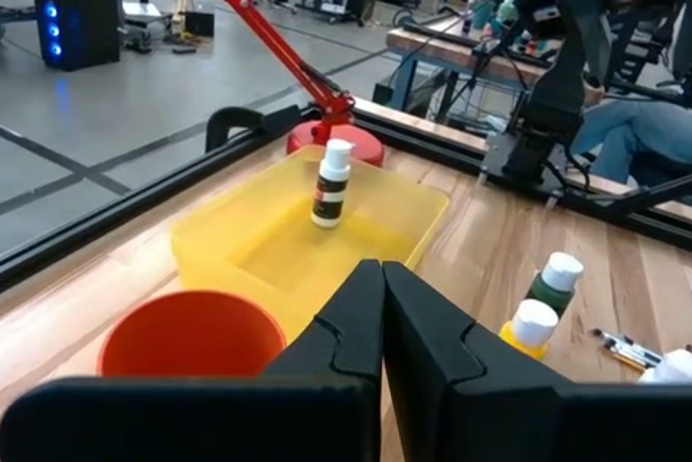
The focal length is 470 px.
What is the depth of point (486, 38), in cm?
178.5
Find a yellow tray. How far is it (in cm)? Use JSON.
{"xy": [254, 250], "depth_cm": 48.9}
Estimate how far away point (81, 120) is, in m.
2.507
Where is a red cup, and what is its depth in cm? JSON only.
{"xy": [196, 334], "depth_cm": 26.5}
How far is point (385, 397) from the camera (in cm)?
36.2
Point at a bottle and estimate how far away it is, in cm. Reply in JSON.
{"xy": [335, 163], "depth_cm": 50.1}
